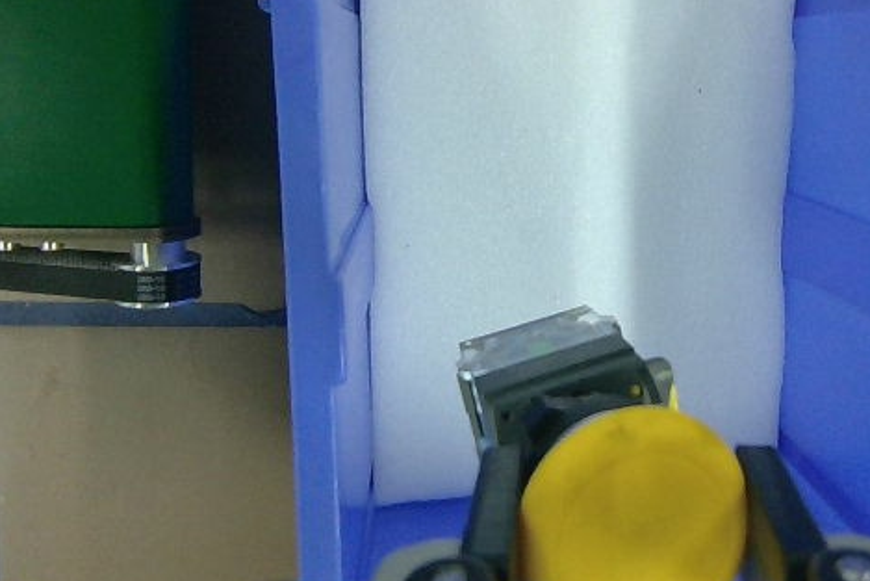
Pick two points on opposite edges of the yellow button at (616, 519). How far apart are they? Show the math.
Physical size ≈ 3.5 cm
Edge pixels: (522, 519), (744, 519)
Size in pixels = 744 − 522 = 222 px
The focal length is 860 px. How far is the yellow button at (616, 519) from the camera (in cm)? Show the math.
Depth = focal length × physical size / size in pixels = 860 × 3.5 / 222 = 13.6 cm
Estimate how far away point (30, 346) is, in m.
0.355
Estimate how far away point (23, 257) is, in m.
0.286
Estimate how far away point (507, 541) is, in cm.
12.5
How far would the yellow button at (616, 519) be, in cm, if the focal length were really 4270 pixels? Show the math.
Depth = focal length × physical size / size in pixels = 4270 × 3.5 / 222 = 67.3 cm
